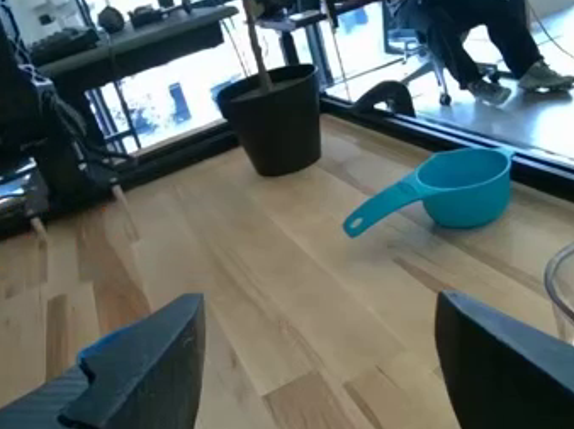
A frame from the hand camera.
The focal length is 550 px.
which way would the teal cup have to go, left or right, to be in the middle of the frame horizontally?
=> left
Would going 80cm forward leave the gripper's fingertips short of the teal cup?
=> no
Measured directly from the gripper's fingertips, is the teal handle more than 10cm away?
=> yes
